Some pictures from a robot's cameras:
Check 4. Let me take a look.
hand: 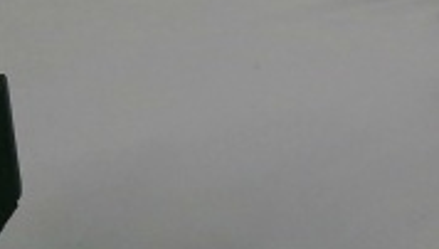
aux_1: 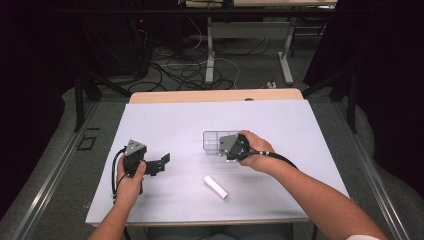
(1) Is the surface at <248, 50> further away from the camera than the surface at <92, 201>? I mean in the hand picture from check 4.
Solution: Yes.
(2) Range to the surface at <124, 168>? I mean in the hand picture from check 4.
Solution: Around 17.5 centimetres.
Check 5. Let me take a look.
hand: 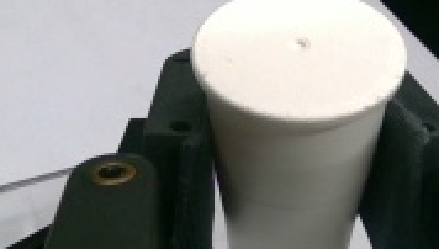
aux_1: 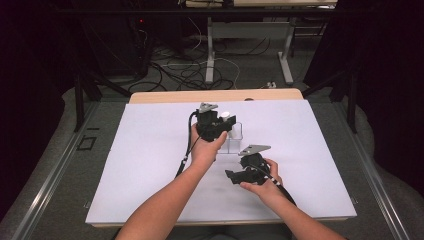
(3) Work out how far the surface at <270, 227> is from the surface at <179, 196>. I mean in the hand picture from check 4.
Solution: Around 3.0 centimetres.
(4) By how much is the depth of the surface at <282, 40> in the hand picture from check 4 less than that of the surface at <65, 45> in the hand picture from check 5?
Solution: 11.3 centimetres.
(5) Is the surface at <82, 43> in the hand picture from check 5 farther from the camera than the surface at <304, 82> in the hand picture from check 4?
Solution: Yes.
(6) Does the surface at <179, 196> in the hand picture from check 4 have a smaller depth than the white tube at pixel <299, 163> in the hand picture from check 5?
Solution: No.
